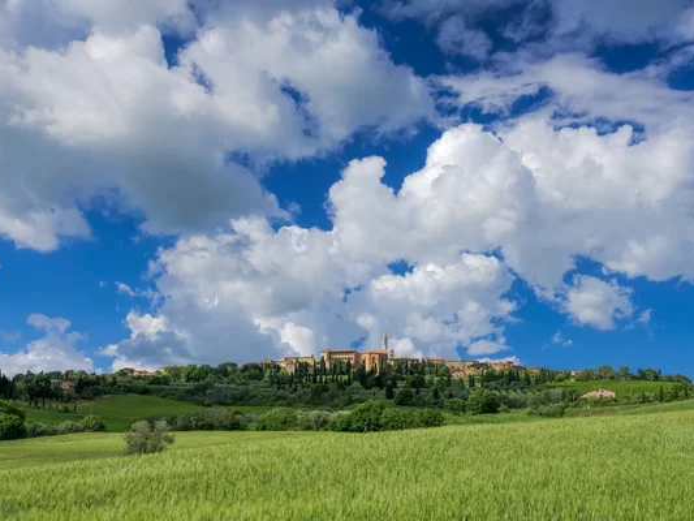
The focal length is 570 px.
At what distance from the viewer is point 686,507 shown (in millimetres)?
10113

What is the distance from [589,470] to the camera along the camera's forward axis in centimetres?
1462

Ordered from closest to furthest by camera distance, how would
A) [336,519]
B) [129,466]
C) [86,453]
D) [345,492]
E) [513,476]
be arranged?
[336,519], [345,492], [513,476], [129,466], [86,453]

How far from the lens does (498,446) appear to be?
2199 cm

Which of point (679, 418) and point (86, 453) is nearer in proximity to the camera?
point (679, 418)

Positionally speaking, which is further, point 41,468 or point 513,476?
point 41,468

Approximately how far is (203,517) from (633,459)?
47.2ft

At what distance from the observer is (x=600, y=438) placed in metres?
24.4

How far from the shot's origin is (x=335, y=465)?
16.4m

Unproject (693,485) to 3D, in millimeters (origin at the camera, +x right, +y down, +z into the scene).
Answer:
(7486, 4862, 12432)

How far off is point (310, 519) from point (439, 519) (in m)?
1.93

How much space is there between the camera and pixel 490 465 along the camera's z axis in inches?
616

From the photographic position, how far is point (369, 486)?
11756mm

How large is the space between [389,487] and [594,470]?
20.7 feet

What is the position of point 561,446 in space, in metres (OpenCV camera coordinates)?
(8.18, 7.08, 21.83)

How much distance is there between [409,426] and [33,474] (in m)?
57.0

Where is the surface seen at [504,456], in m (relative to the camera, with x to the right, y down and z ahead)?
(5.01, 6.24, 18.20)

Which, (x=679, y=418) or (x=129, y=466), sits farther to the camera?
(x=679, y=418)

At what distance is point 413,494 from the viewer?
10510 mm

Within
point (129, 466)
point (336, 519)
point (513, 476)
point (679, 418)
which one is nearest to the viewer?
point (336, 519)

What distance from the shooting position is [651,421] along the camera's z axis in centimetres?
3493

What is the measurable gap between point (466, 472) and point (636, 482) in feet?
12.3

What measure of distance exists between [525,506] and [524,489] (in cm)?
191
